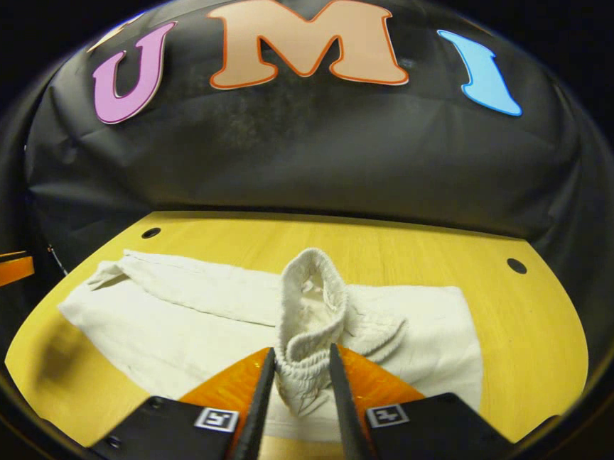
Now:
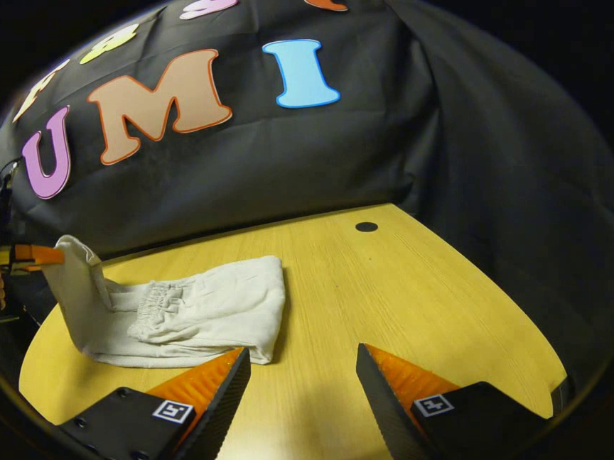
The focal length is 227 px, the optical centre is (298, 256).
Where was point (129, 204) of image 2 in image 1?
[232, 147]
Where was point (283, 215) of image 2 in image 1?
[431, 220]
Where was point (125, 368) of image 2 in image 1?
hidden
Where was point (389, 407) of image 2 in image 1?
on the gripper
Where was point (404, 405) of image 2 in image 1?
on the gripper
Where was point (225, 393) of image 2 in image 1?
on the gripper
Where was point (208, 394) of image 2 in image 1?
on the gripper
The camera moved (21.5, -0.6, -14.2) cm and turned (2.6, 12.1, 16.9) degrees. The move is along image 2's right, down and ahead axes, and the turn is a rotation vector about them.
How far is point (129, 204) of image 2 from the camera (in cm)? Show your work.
Match in image 1: (232, 147)
Lens distortion: too large to triangulate
Depth by eye ≈ 54.3 cm
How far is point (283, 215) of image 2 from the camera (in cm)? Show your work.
Match in image 1: (431, 220)
Lens distortion: too large to triangulate
Depth by eye ≈ 65.7 cm
